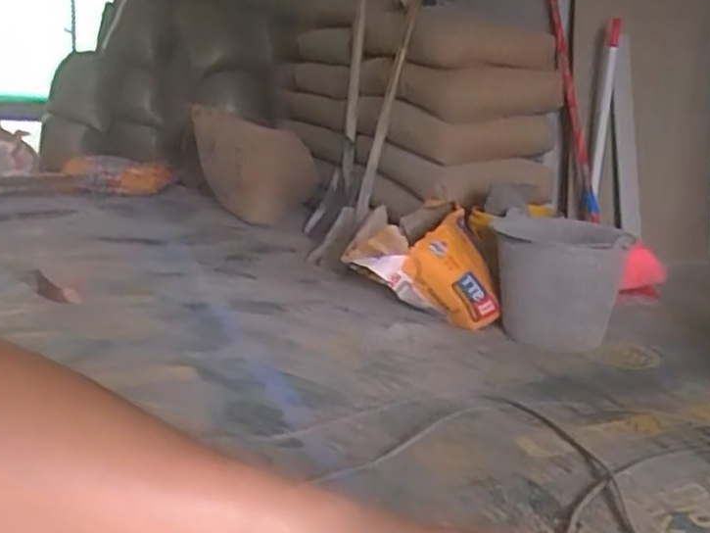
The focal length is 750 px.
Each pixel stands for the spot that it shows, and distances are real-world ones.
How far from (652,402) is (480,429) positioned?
36.8cm

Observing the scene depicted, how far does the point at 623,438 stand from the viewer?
1250 millimetres

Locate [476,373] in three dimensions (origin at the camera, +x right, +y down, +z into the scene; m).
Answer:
(0.239, 0.210, 1.478)

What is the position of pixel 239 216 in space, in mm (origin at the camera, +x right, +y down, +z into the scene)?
(-396, -175, 2618)

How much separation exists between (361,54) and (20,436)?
215.1 centimetres

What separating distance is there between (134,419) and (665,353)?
153.0 cm

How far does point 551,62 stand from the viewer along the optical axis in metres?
2.099

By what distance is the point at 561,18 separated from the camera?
79.56 inches

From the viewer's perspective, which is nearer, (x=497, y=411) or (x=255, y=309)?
(x=497, y=411)

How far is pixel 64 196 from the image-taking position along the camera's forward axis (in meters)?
2.645

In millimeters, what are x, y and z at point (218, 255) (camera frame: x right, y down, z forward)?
(-403, -35, 2271)

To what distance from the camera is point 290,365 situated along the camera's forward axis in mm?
1522

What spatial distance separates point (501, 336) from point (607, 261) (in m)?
0.312

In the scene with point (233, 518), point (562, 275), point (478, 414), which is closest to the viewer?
point (233, 518)

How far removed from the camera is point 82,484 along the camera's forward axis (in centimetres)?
32.0

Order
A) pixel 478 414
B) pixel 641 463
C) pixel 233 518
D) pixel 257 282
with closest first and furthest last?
pixel 233 518, pixel 641 463, pixel 478 414, pixel 257 282

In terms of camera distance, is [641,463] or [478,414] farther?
[478,414]

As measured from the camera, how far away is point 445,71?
2.006 meters

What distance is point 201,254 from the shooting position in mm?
2280

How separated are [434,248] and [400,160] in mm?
578

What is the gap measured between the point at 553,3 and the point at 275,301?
3.639ft

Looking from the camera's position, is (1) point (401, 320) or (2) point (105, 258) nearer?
(1) point (401, 320)

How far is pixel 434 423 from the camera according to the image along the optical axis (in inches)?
49.85
